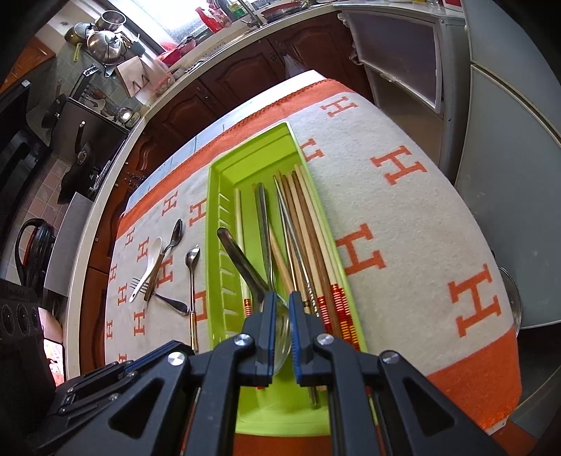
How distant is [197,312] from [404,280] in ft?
0.736

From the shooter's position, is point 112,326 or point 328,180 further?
point 112,326

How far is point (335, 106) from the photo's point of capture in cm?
27.3

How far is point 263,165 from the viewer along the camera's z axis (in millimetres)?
276

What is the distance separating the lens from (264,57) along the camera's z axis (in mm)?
701

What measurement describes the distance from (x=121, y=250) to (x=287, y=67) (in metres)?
0.981

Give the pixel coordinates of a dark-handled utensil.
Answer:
(245, 263)

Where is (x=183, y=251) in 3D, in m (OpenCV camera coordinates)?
(-0.145, 0.014, 0.295)

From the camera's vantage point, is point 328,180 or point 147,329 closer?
point 328,180

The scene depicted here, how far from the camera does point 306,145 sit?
26.3cm

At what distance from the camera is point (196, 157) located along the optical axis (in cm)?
40.4

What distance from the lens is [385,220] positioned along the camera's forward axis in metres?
0.177

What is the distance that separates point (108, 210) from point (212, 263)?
0.652 m

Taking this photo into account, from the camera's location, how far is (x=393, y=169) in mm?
191

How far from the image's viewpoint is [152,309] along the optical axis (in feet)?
0.931

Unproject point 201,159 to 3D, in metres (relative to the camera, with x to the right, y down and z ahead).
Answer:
(-0.161, -0.166, 0.388)

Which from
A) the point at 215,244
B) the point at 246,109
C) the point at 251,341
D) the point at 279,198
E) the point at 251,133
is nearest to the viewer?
the point at 251,341

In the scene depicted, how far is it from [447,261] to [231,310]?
19.6 cm
